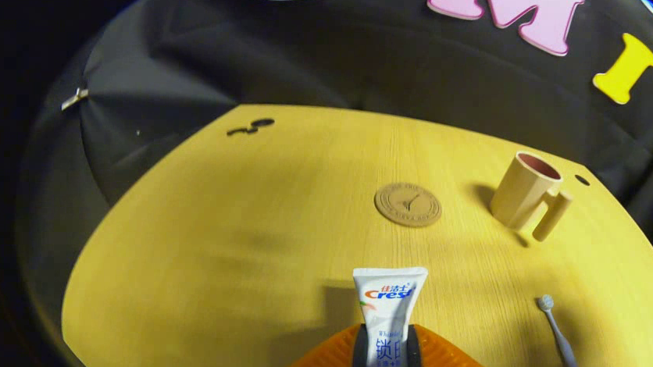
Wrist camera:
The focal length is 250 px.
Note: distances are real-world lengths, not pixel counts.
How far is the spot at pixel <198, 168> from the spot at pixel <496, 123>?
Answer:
674 mm
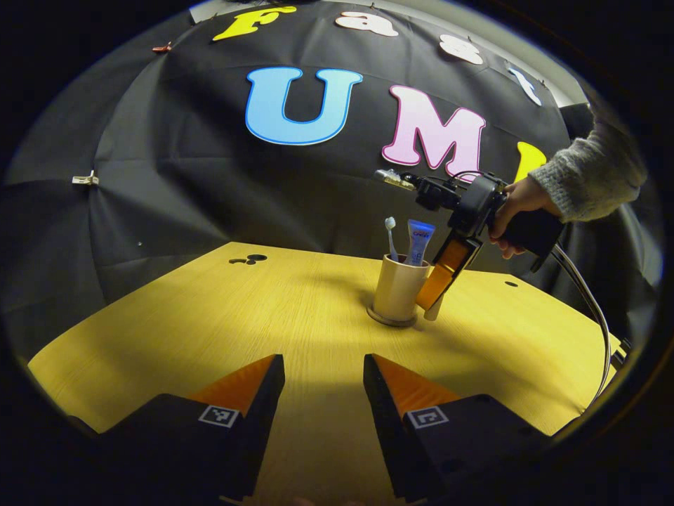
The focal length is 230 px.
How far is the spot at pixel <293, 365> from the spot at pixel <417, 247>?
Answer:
261 mm
